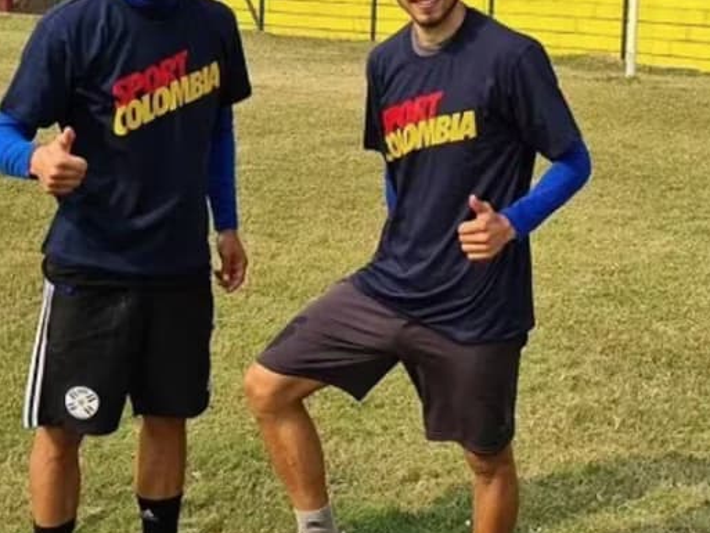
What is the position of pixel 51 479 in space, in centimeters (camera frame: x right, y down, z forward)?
(-69, 49, 309)

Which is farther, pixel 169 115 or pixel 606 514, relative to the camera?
pixel 606 514

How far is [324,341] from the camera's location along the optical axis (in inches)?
124

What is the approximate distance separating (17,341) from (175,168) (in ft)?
8.13

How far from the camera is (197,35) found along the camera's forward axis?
3.07m

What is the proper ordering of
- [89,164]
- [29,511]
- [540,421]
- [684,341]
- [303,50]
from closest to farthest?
1. [89,164]
2. [29,511]
3. [540,421]
4. [684,341]
5. [303,50]

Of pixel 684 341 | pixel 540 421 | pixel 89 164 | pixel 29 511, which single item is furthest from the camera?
pixel 684 341

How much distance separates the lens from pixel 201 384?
10.4 ft

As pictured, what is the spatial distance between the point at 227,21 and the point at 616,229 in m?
4.71

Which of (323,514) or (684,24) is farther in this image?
(684,24)

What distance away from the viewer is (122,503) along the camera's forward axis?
383 cm

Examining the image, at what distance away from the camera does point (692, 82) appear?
1618cm

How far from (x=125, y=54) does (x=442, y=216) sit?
0.78 meters

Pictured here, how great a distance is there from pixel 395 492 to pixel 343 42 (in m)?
18.0

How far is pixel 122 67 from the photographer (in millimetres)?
2941

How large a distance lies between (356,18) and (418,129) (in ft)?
67.6

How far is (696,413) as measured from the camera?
468 centimetres

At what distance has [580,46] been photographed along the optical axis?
21.4 m

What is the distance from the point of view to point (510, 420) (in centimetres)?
303

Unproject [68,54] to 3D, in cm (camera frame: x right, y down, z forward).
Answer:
(-62, -46, 291)

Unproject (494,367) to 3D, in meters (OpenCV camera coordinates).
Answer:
(0.31, 0.22, 2.98)

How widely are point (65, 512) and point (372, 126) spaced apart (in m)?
1.14

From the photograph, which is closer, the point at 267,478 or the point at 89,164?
the point at 89,164
